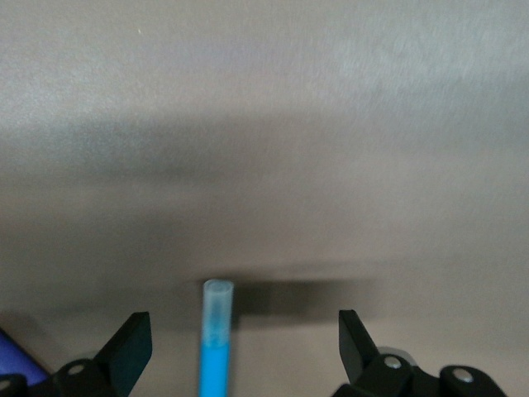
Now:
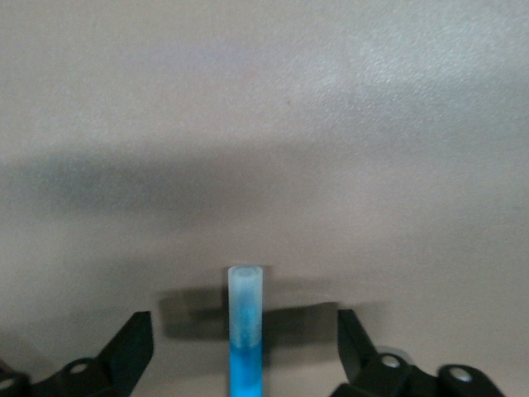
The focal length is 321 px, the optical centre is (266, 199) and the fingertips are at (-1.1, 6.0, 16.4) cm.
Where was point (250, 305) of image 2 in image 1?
[219, 315]
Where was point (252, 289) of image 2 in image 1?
[222, 302]
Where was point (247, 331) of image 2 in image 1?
[216, 334]
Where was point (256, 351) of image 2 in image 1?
[223, 350]
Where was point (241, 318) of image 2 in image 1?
[212, 324]
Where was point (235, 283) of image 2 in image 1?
[208, 296]
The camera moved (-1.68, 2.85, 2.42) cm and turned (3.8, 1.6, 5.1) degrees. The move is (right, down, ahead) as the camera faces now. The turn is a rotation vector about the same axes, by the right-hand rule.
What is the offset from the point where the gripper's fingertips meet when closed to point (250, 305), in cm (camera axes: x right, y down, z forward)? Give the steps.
Match in image 1: (219, 315)
Lens distortion: small
With the camera's turn undone = (219, 315) rotated by (-3.8, -1.6, -5.1) degrees = (220, 345)
Parallax in y = 345 − 305 = 40 px
Pixels from centre = 345 − 199 = 146 px
Depth = (focal length × move down − pixels from centre × move ahead) ÷ parallax = (321 × 2.85 − 146 × 2.42) ÷ 40 = (914.85 − 353.32) ÷ 40 = 561.53 ÷ 40 = 14.0 cm
Right of the camera = (x − centre x) × depth ÷ focal length = (250 − 266) × 14.0 ÷ 321 = -0.7 cm
Down from the camera = (y − centre y) × depth ÷ focal length = (305 − 199) × 14.0 ÷ 321 = 4.6 cm
From the fingertips = (right, down, depth) − fingertips = (-0.7, 4.6, 14.0) − (-1.1, 6.0, 16.4) = (0.4, -1.4, -2.4) cm
Between the fingers? maybe
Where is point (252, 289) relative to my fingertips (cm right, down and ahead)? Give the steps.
Match in image 1: (222, 302)
Lens distortion: small
With the camera's turn undone = (222, 302) rotated by (-3.8, -1.6, -5.1) degrees = (222, 331)
Parallax in y = 331 − 289 = 42 px
Pixels from centre = 331 − 199 = 132 px
Depth = (focal length × move down − pixels from centre × move ahead) ÷ parallax = (321 × 2.85 − 132 × 2.42) ÷ 42 = (914.85 − 319.44) ÷ 42 = 595.41 ÷ 42 = 14.2 cm
Right of the camera = (x − centre x) × depth ÷ focal length = (252 − 266) × 14.2 ÷ 321 = -0.6 cm
Down from the camera = (y − centre y) × depth ÷ focal length = (289 − 199) × 14.2 ÷ 321 = 4.0 cm
From the fingertips = (right, down, depth) − fingertips = (-0.6, 4.0, 14.2) − (-1.1, 6.0, 16.4) = (0.5, -2.0, -2.2) cm
Between the fingers? no
